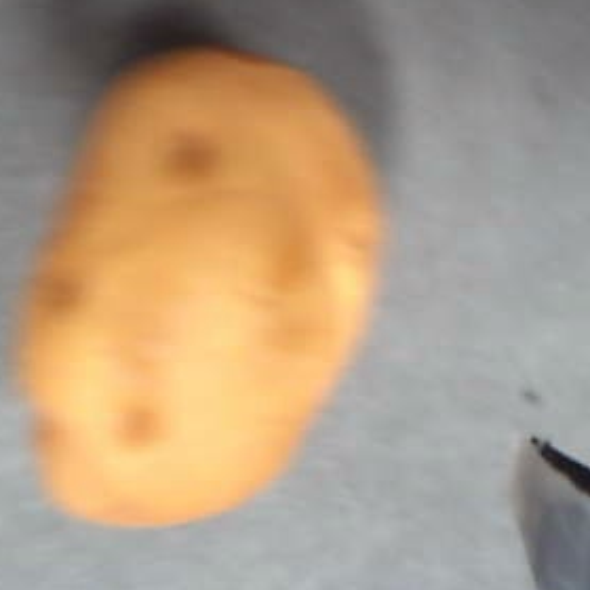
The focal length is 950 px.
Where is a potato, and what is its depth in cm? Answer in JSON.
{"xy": [201, 283], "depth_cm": 17.4}
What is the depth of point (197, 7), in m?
0.200
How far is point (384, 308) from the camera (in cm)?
21.6
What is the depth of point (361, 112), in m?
0.204
